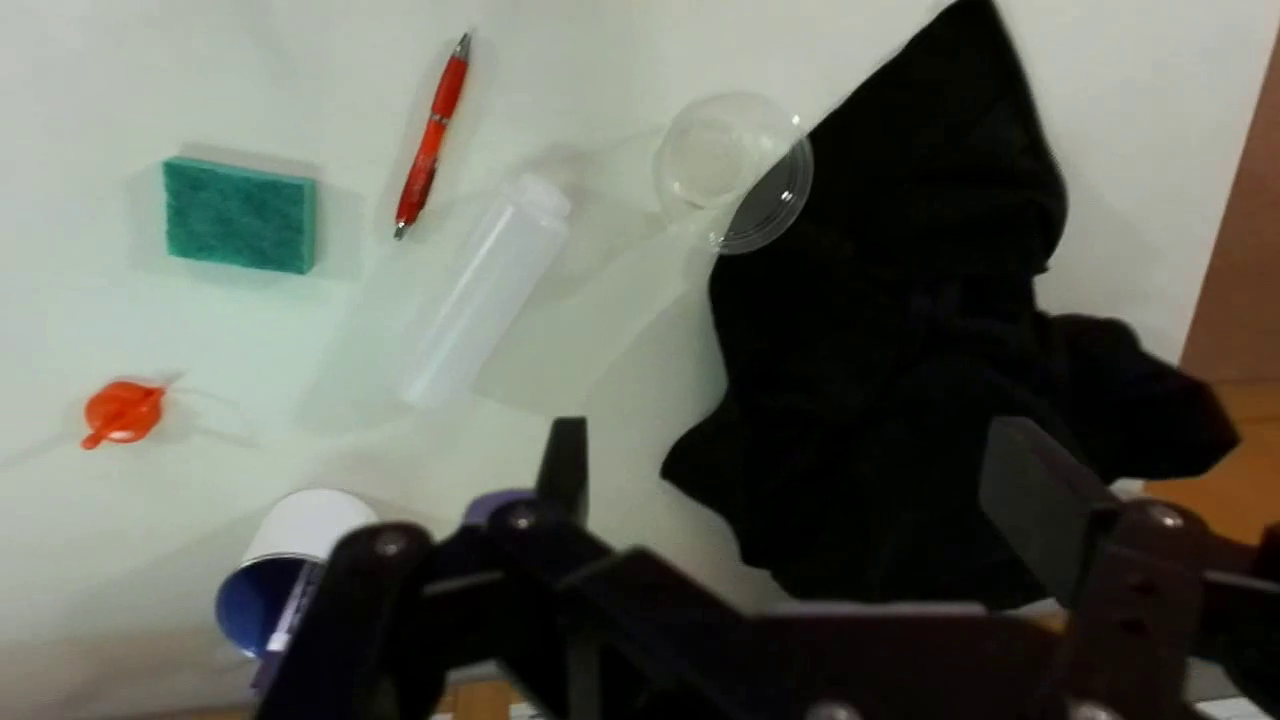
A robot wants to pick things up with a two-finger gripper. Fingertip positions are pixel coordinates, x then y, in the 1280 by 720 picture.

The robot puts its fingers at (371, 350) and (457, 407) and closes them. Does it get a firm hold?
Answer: No

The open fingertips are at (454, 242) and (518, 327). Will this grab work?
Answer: Yes

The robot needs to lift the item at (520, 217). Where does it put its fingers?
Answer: [[439, 267], [524, 320]]

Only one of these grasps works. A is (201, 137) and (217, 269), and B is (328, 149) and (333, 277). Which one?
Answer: A

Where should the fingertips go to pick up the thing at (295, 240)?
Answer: [[248, 148], [248, 272]]

